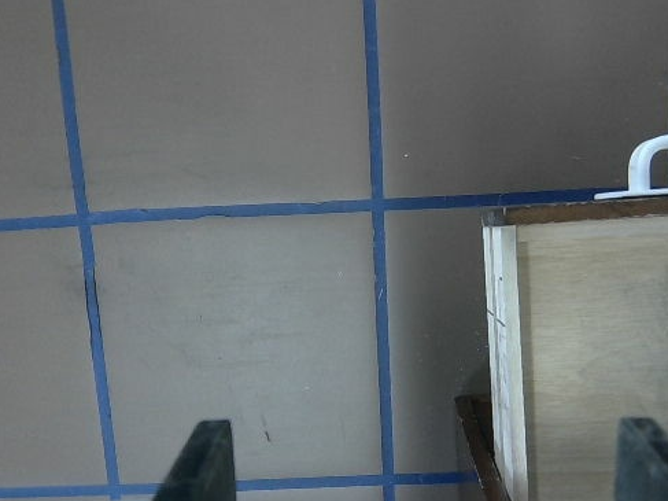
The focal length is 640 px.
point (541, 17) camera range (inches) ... 19.3
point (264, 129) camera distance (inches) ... 20.3
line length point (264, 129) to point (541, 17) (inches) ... 9.1
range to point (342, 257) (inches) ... 20.6
